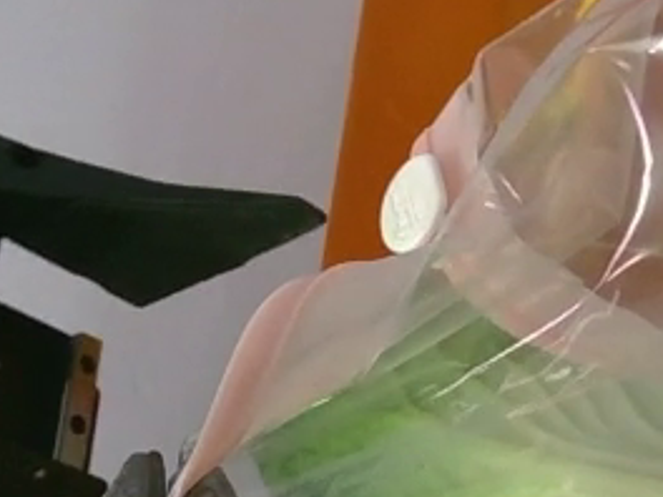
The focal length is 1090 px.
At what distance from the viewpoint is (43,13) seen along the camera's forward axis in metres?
0.718

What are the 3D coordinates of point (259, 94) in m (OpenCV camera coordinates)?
(-0.051, -0.105, 0.753)

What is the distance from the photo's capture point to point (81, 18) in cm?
72.3

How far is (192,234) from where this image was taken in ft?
0.972

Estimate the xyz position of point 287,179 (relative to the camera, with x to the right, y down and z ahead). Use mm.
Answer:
(-33, -47, 762)

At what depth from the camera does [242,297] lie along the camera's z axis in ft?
2.545

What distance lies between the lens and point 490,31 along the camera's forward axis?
0.561 metres

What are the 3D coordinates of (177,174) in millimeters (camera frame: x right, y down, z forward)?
(-108, -51, 748)

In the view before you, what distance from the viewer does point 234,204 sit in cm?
28.9

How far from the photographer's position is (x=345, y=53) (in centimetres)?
75.9

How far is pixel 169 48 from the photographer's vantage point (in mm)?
737

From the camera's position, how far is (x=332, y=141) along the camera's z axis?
76.6cm
